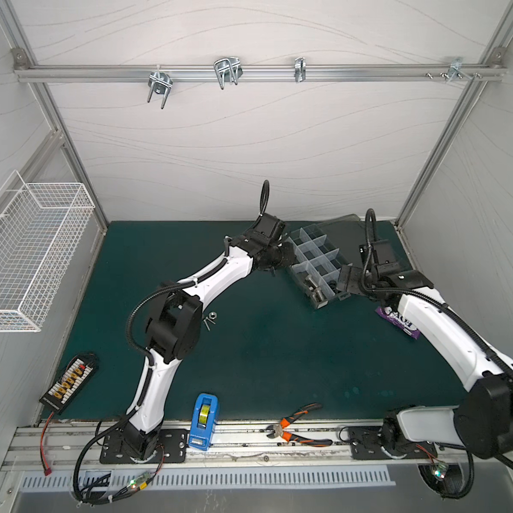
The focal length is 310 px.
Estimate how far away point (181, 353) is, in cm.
55.0
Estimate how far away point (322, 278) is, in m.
1.017
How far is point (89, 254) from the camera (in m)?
1.192
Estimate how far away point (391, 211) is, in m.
1.256
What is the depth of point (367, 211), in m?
0.681
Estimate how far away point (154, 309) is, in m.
0.571
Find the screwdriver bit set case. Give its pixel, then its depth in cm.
(81, 366), 86.2 cm
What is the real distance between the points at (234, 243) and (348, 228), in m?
0.685
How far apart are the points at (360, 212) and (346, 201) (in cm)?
9.8
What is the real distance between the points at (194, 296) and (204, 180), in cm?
66.3
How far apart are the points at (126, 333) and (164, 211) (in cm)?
79.6
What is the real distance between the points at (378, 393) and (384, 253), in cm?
42.0
